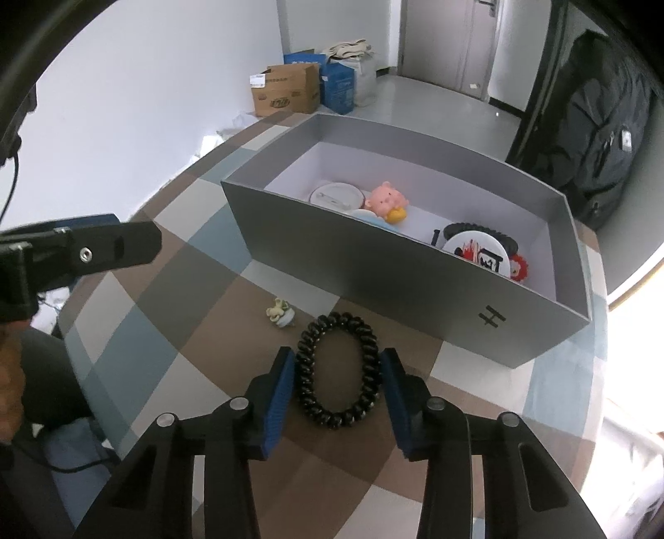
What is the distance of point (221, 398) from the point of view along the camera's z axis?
115 millimetres

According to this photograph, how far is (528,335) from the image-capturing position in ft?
0.30

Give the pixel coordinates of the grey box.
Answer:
(415, 286)

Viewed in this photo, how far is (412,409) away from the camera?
75mm

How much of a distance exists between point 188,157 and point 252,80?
42.4 centimetres

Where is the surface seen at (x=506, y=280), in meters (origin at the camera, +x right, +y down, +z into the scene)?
(0.059, -0.003, 0.076)

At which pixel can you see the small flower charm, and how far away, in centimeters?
[280,313], 13.2 centimeters

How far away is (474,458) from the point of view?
9.6cm

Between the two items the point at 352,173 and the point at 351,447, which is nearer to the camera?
the point at 351,447

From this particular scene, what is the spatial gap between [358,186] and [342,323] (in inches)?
4.51

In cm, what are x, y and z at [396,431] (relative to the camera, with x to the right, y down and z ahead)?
(2.0, 5.1, 7.9)

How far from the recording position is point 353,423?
0.11m

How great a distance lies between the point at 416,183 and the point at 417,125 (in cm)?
129.6

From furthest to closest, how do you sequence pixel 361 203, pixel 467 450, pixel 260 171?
pixel 361 203 → pixel 260 171 → pixel 467 450

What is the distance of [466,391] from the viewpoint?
0.11 m

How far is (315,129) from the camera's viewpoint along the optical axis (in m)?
0.16

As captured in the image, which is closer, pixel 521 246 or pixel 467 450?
pixel 467 450

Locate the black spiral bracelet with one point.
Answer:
(338, 371)

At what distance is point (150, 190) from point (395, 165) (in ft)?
3.31

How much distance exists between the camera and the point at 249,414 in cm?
7.2
